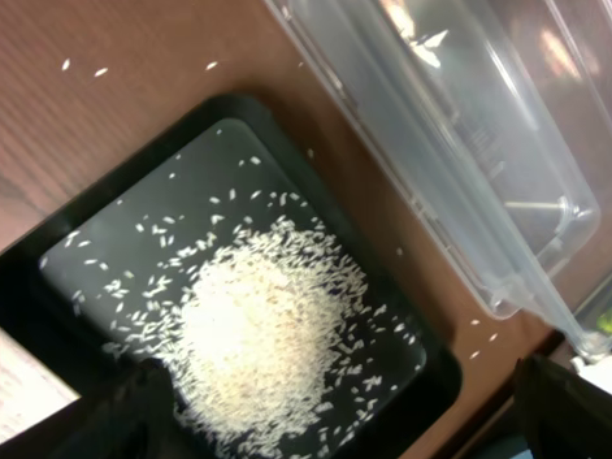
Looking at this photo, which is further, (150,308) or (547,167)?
(547,167)

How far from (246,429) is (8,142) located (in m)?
0.24

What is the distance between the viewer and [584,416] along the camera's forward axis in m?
0.07

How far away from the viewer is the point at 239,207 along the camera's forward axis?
29.3cm

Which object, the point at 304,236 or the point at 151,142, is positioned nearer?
the point at 151,142

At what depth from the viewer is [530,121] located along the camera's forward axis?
33.1 centimetres

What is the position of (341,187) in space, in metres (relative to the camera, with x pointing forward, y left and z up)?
(0.309, -0.026, 0.030)

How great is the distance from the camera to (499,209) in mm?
218

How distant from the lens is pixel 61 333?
0.27 metres

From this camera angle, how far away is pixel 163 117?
0.28m

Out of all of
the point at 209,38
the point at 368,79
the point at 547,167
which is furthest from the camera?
the point at 547,167

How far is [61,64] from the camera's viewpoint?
0.26 metres

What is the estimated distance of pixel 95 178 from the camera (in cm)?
27.5

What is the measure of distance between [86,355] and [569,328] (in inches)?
11.95

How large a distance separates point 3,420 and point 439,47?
39.1 cm

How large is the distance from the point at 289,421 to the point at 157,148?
8.50 inches

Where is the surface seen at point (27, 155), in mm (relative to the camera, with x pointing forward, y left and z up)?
(266, 167, 45)

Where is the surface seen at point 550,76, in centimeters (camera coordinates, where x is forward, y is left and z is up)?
(29.3, -17.8, 11.2)

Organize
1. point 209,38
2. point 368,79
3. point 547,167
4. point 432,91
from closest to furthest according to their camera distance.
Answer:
point 368,79 < point 209,38 < point 432,91 < point 547,167

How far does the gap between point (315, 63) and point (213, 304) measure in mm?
181

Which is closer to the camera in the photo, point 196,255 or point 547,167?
point 196,255

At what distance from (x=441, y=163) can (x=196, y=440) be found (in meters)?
0.25

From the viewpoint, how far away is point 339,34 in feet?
0.83
